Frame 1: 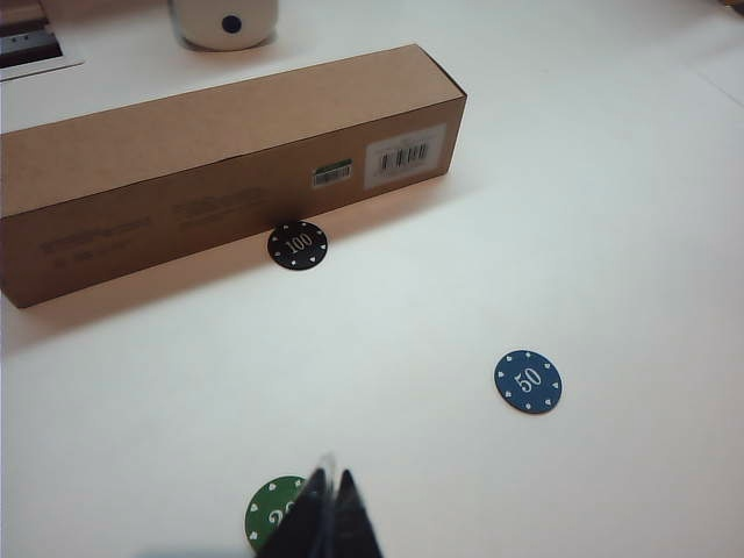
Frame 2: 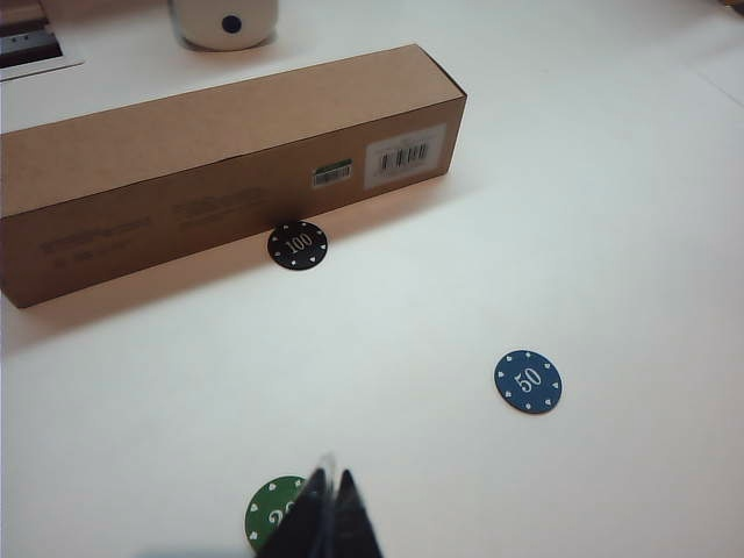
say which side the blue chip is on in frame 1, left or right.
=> right
